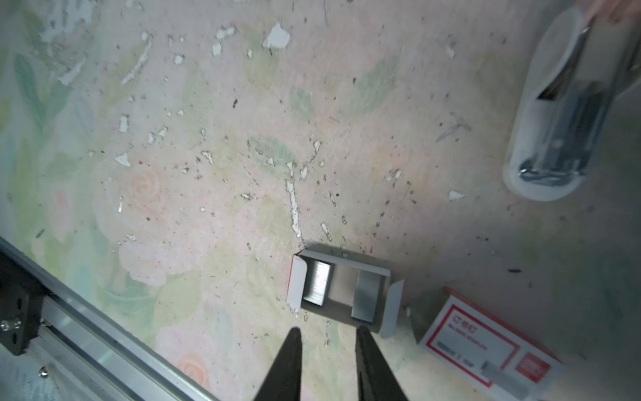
Pixel column 150, row 209 vs pixel column 410, row 74: is the first one farther from the camera?
Yes
Pixel column 462, row 15 vs pixel column 82, row 292: is the first one farther from the camera?
No
Pixel column 389, row 120 vs pixel column 79, row 128: is the first one farther from the camera?
No
Say the depth of pixel column 407, row 324. [cm]
12.4 cm
What's the straight distance from pixel column 150, row 209 over to pixel column 407, row 324 in cm?
18.8 cm
